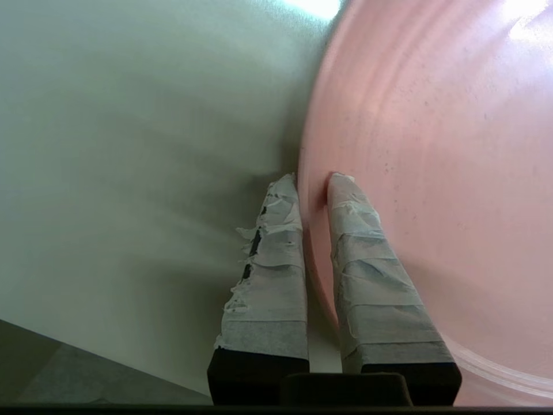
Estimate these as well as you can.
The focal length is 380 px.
Point column 25, row 314 appears at a camera distance of 139 mm.
Relative to the camera, point column 158, row 361 sits at a depth of 153 mm.
By my estimate, point column 83, row 241 is 131 mm from the camera.
Along the camera's viewing axis, point column 25, row 132 is 122 mm out.
Seen from the camera, point column 129, row 184 lies at a depth of 128 mm.
The estimated depth of point column 29, row 248 from the camera is 130 mm.
